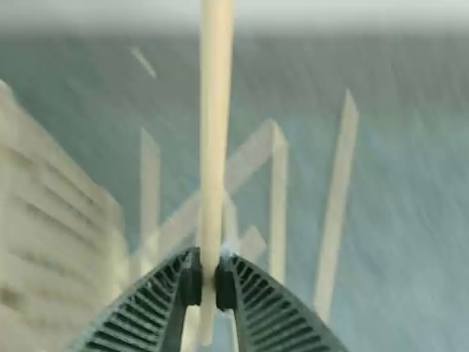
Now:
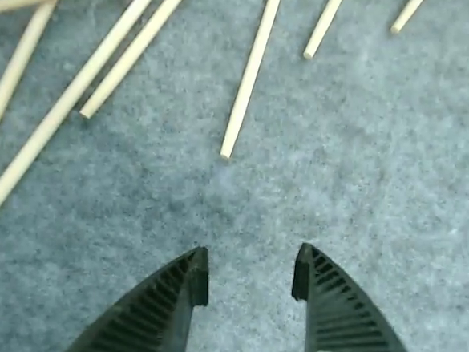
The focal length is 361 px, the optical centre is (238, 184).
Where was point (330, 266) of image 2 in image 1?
on the gripper
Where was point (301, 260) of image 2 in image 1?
on the gripper
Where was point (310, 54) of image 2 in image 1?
hidden
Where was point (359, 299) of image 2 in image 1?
on the gripper
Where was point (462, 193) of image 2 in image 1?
out of view
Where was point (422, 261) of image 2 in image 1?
out of view
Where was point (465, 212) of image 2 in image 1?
out of view
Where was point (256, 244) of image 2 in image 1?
out of view
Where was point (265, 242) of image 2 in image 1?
out of view
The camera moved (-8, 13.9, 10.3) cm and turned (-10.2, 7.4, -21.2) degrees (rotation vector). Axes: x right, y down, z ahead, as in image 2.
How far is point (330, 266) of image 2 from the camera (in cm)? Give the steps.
In image 1: it moves with the camera, so can't triangulate
Depth by eye ≈ 11.4 cm
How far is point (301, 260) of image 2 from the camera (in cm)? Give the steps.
In image 1: it moves with the camera, so can't triangulate
Depth by eye ≈ 11.8 cm
